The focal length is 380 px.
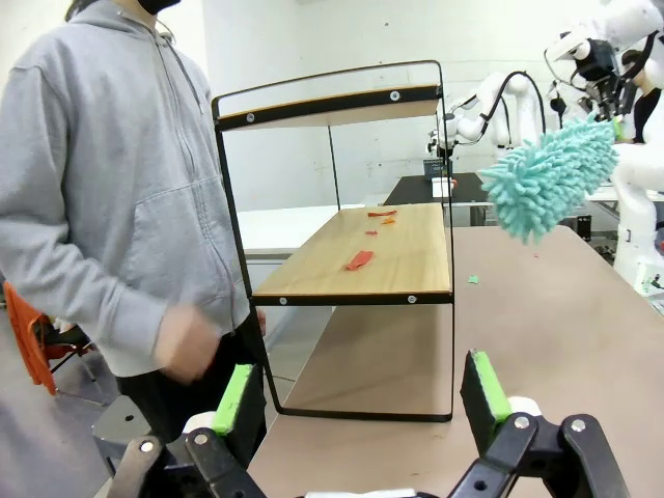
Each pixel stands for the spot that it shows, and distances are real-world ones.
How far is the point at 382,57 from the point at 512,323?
3263 mm

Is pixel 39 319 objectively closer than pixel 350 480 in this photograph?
No

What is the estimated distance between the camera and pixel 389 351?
0.535 metres

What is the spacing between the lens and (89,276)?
1.290ft

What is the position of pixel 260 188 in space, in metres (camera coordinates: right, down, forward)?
(-0.475, -0.444, 2.438)

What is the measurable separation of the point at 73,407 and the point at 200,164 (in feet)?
6.373

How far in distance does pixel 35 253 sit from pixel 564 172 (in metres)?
0.622

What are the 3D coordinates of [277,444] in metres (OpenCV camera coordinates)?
(-0.061, 0.210, 0.378)

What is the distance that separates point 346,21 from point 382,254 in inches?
136.41

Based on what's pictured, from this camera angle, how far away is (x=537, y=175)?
0.356 meters

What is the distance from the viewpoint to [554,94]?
194.4 centimetres

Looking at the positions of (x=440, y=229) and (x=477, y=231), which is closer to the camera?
(x=440, y=229)

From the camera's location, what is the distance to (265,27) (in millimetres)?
2470

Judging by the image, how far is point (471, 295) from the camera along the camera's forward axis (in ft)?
2.166

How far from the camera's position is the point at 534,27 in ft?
8.917

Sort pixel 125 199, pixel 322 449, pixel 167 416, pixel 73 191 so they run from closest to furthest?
pixel 322 449, pixel 73 191, pixel 125 199, pixel 167 416

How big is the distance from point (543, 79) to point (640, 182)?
113.39 inches

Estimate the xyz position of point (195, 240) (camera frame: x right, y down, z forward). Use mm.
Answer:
(-216, -24, 567)

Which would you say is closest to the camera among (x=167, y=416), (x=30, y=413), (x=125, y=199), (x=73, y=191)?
(x=73, y=191)

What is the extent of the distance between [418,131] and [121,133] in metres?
3.297

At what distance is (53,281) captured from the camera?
35.4cm

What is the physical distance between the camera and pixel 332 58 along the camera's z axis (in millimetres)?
3250

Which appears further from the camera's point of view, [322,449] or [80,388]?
[80,388]
